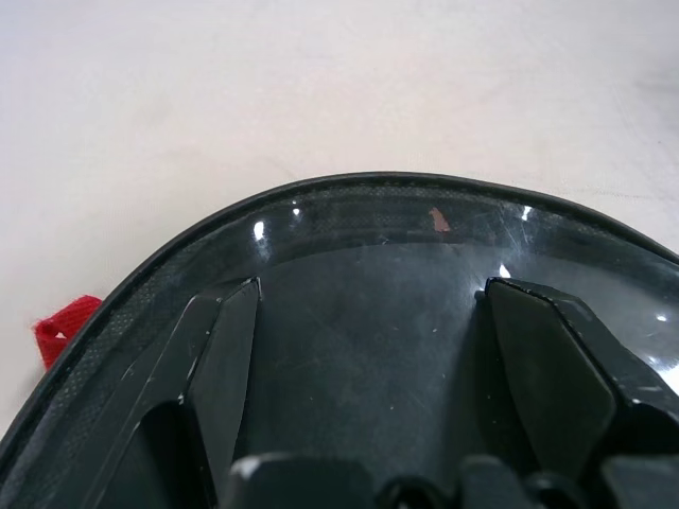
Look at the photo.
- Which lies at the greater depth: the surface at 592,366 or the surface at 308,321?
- The surface at 308,321.
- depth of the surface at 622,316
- 10.6 centimetres.
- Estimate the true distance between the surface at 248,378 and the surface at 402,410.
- 3.6 centimetres.
